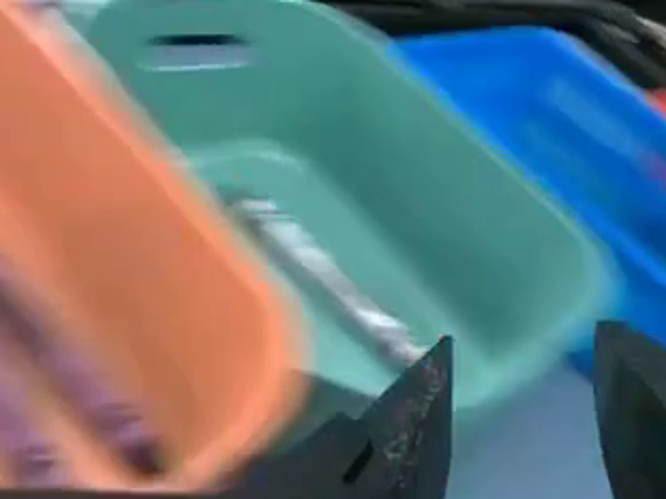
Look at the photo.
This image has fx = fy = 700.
Query: Which is at a greater distance from the camera, the surface at [547, 431] or the surface at [463, 91]? Use a full sentence.
Result: In this photo, of the surface at [547, 431] and the surface at [463, 91], the more distant one is the surface at [463, 91].
Query: From the camera's viewpoint, is the surface at [133, 337] closer in than the surface at [392, 416]? Yes or no?
Result: No.
Query: need distance the surface at [647, 65] to the surface at [405, 108]
Use a full sentence.
Result: The distance of the surface at [647, 65] from the surface at [405, 108] is about 31.3 centimetres.
Query: Which one is more in the foreground, the surface at [647, 65] or the surface at [615, 371]? Use a full sentence.
Result: In the comparison between the surface at [647, 65] and the surface at [615, 371], the closer to the camera is the surface at [615, 371].
Query: Depth to the surface at [405, 108], please. Use a full sentence.
Result: From the viewpoint of this photo, the surface at [405, 108] is 23.4 centimetres away.
